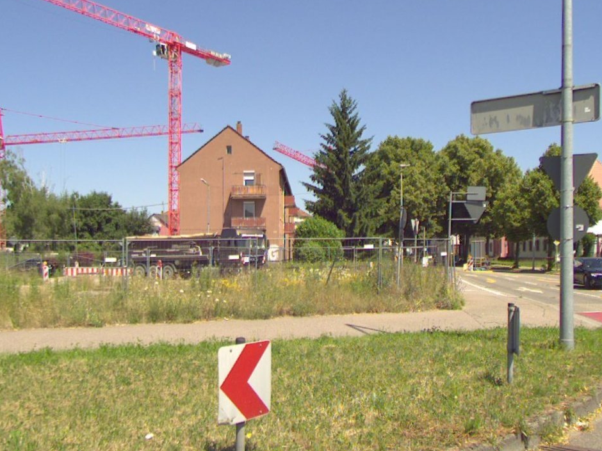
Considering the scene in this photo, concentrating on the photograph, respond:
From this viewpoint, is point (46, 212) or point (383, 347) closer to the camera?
point (383, 347)

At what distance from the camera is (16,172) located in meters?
68.0

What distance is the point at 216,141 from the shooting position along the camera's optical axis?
5852 centimetres

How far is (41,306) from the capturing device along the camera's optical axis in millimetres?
13402

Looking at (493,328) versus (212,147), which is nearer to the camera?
(493,328)

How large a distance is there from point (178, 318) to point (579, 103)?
9.06 metres

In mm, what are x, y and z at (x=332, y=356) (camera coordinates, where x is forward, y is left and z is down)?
(9063, -437, 1796)

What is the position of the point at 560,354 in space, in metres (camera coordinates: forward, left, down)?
(9.04, -3.59, 1.73)

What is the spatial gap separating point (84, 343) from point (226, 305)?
4541 mm

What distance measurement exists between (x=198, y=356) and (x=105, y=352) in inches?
58.8

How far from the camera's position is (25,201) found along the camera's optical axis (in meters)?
68.6

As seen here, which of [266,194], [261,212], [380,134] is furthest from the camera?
[380,134]

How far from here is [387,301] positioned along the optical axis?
54.8 feet

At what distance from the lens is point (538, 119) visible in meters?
11.0

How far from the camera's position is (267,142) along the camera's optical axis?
192 feet

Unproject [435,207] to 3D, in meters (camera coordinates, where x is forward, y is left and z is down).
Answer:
(77.00, -15.87, -2.01)

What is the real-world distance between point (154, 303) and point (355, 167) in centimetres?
5511

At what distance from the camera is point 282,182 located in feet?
191

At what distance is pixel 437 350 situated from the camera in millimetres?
9187

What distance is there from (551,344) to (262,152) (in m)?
49.5

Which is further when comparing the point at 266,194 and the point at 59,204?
the point at 59,204

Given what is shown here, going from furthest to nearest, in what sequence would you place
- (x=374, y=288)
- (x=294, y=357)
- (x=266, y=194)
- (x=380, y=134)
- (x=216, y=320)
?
(x=380, y=134) > (x=266, y=194) > (x=374, y=288) > (x=216, y=320) > (x=294, y=357)

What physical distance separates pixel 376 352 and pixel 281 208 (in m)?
49.0
